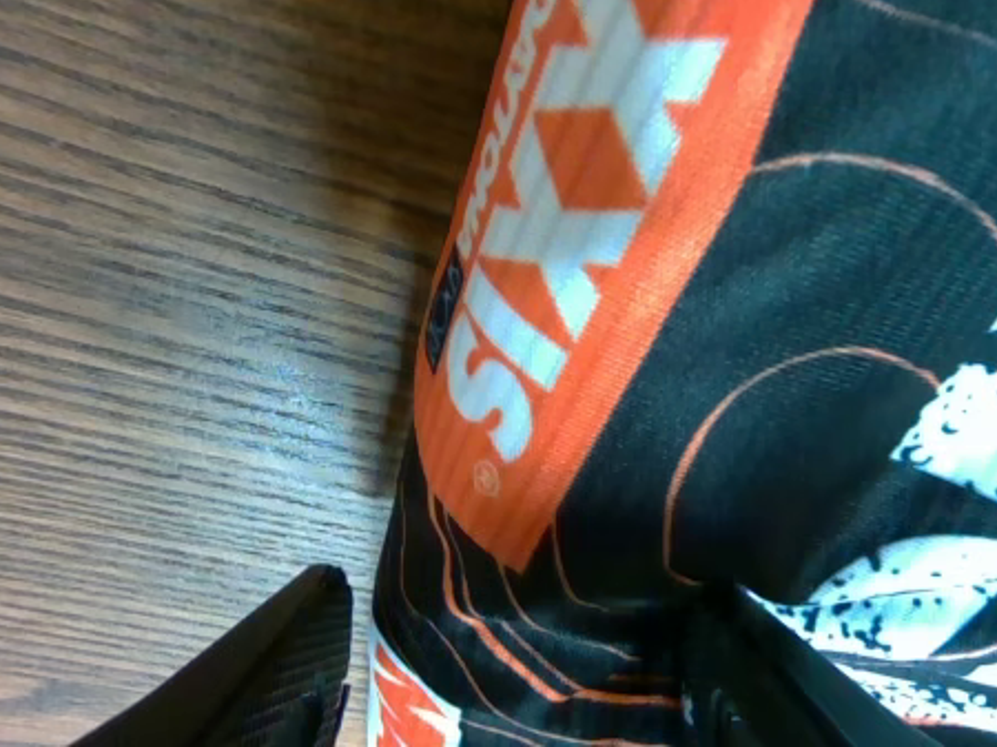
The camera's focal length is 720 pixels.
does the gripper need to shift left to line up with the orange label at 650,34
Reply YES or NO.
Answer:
NO
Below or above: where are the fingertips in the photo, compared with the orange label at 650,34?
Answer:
below
